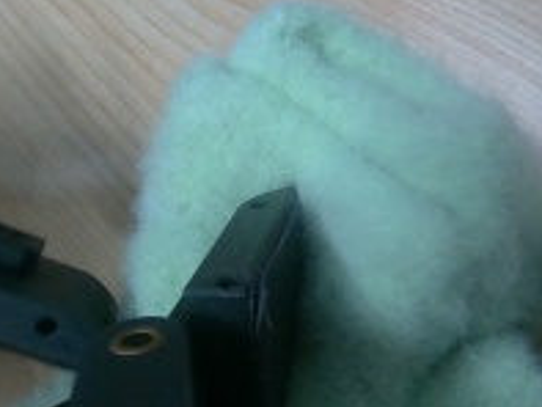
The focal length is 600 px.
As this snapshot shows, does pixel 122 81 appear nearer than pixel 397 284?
No

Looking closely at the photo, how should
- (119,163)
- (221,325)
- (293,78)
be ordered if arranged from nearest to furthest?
(221,325)
(293,78)
(119,163)

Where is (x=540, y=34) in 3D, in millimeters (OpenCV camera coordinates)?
(62, -39, 130)

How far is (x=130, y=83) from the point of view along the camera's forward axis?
0.572ft

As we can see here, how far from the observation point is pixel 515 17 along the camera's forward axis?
0.441ft

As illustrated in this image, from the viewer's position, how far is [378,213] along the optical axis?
8.3 cm

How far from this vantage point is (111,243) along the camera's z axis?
6.16 inches

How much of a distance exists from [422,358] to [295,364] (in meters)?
0.02

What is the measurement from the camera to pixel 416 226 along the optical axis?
3.16 inches

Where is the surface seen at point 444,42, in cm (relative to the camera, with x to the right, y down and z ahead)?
(4.2, -3.9, 14.0)

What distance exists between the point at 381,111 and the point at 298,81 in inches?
0.54

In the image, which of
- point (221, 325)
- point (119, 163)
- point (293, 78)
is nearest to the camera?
point (221, 325)

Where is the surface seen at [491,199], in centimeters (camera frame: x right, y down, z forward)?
(3.2, -0.1, 8.3)

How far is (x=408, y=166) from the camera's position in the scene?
0.279 feet

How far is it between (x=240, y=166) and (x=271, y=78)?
15 mm

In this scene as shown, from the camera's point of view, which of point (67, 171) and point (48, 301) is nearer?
point (48, 301)

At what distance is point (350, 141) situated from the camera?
88 millimetres

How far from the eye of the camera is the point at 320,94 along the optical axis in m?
0.09

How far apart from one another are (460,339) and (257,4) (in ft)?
0.39

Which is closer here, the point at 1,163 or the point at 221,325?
the point at 221,325

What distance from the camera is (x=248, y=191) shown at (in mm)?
93

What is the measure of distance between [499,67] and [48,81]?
0.13m

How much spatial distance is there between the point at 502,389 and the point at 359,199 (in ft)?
0.11
